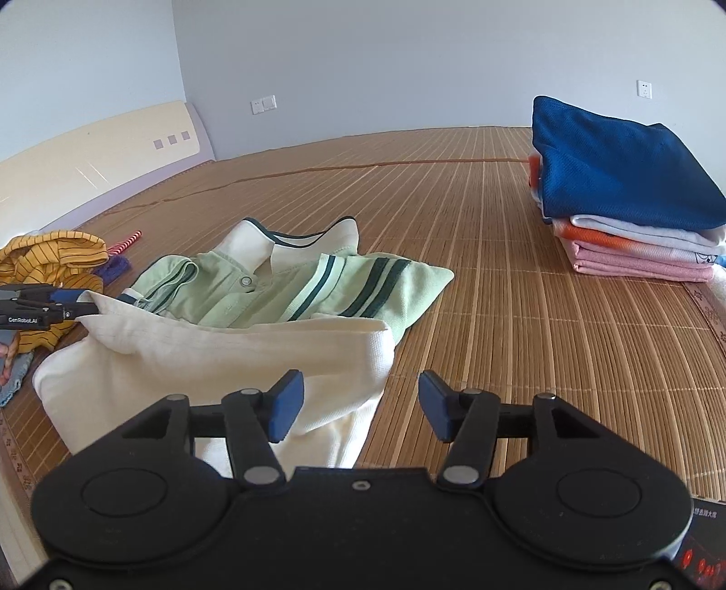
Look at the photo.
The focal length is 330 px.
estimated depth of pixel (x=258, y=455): 62 mm
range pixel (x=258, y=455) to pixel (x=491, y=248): 307 mm
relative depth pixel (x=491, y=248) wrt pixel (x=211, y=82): -1405 mm
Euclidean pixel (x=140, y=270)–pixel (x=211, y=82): 1959 mm
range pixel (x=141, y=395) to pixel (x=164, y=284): 193 mm
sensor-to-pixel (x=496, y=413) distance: 80 mm
